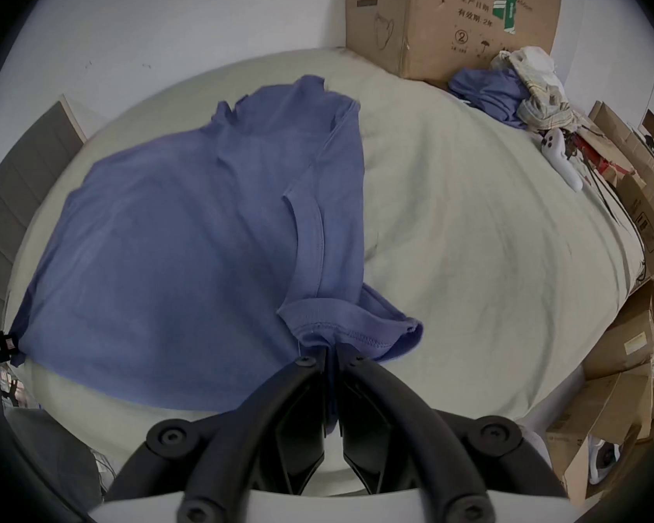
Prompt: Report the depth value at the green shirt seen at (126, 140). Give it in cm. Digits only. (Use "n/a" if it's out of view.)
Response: n/a

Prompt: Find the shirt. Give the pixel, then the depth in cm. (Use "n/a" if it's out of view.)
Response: (173, 243), 16.6 cm

